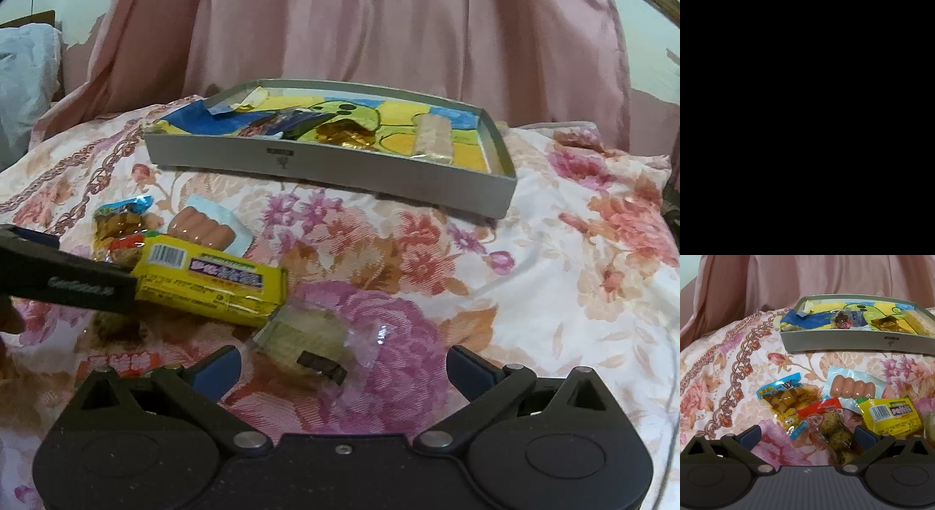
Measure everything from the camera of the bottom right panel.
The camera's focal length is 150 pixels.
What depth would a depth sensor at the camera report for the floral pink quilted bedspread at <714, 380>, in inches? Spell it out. ten inches
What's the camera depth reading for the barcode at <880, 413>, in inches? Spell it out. five inches
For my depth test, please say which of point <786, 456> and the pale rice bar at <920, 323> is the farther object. the pale rice bar at <920, 323>
